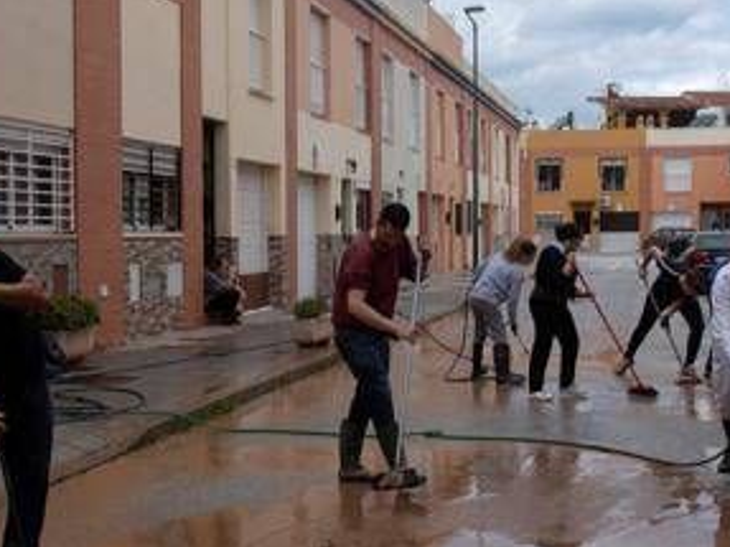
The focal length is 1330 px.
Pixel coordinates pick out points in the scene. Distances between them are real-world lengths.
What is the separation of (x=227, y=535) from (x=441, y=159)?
31.9m

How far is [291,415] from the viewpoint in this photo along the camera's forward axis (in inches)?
425

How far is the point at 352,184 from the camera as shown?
26833mm

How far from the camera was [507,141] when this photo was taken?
2180 inches

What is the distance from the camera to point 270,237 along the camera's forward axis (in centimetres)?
2167

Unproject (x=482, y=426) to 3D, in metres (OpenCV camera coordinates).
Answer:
(0.90, 1.17, 10.17)

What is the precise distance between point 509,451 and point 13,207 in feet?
20.9

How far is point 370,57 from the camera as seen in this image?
28.4 metres

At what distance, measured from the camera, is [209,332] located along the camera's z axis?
1732 centimetres

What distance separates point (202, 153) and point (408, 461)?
10494 mm

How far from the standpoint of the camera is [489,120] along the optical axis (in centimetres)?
4930

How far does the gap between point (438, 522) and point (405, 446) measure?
2.23 meters

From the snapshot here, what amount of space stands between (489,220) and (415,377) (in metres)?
37.2

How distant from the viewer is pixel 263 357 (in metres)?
14.2

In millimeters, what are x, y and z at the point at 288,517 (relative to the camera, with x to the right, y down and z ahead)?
(-405, 1298, 7031)

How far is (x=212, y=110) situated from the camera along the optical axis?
61.5 ft

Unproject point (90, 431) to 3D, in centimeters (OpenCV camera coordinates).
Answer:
(-193, 111, 931)
